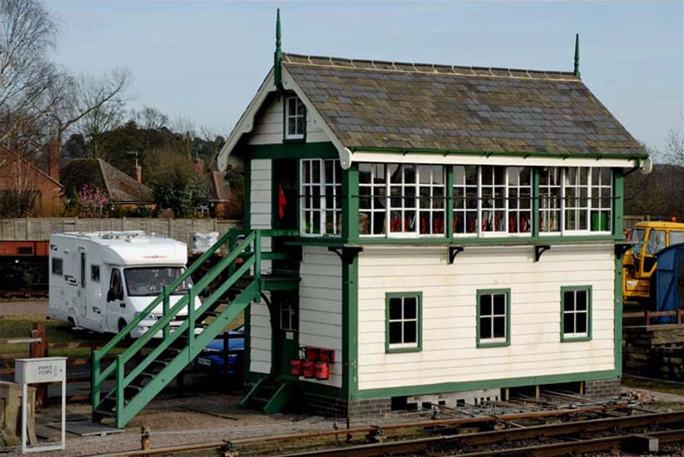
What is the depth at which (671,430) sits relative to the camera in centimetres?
1838

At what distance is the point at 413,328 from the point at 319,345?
1635 mm

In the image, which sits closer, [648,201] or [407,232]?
[407,232]

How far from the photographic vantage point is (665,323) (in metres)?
29.9

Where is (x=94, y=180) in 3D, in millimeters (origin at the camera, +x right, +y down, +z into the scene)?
(-16013, -3130, 76812)

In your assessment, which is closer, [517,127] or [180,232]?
[517,127]

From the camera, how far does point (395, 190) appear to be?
20.1 meters

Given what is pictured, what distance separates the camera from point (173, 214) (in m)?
68.3

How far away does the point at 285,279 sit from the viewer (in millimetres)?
20391

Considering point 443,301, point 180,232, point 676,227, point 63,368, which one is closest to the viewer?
point 63,368

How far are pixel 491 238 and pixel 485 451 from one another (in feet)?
16.0

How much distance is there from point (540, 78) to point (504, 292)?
17.0 feet

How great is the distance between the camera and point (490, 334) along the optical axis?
21047 millimetres

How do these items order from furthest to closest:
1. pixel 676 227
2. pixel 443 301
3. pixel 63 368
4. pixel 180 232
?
pixel 180 232 → pixel 676 227 → pixel 443 301 → pixel 63 368

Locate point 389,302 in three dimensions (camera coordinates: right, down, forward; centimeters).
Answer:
(79, 125, 1988)

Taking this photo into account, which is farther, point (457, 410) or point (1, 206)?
point (1, 206)

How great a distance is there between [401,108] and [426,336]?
4066mm

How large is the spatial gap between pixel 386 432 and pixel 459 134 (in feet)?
17.9

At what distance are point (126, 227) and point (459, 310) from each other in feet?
125

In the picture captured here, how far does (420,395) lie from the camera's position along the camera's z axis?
20.4 m

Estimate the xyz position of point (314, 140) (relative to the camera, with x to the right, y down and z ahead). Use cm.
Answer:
(-46, -150, 2023)

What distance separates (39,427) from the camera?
62.3 feet

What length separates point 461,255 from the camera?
20.7m
